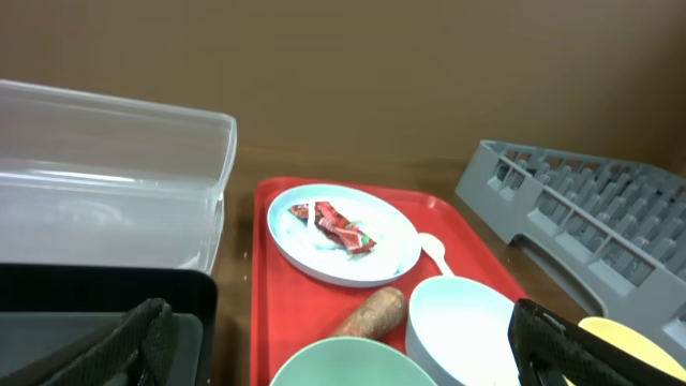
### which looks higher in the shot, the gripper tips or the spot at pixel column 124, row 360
the gripper tips

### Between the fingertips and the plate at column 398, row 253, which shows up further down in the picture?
the fingertips

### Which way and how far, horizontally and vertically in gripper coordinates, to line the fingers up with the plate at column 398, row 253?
right: 65mm, then down: 171mm

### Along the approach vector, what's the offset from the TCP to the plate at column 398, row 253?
~267mm

